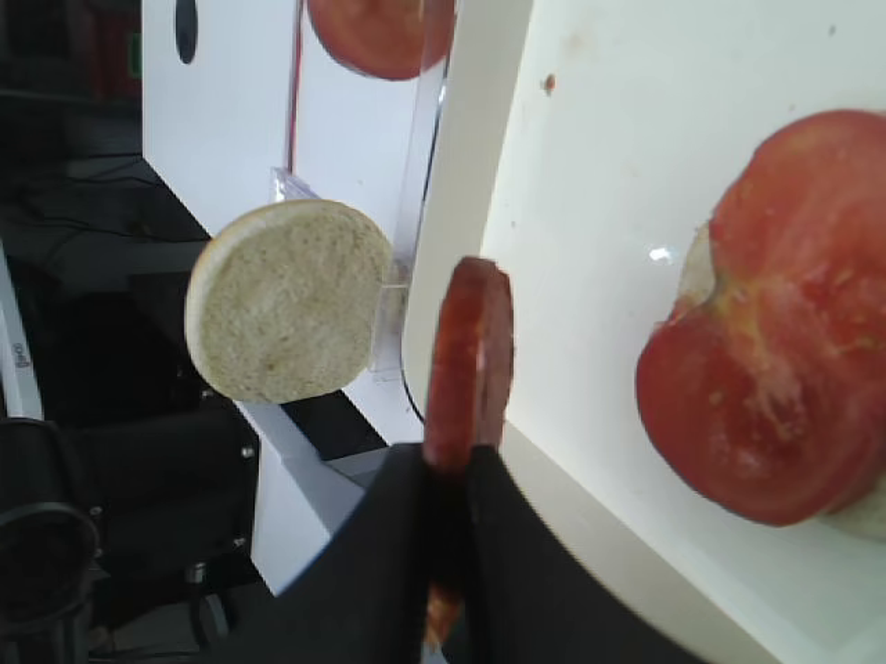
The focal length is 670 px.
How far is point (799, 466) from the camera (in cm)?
14.2
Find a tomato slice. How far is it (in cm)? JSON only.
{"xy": [775, 389], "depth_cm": 14.5}
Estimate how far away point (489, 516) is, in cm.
9.2
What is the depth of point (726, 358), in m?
0.154
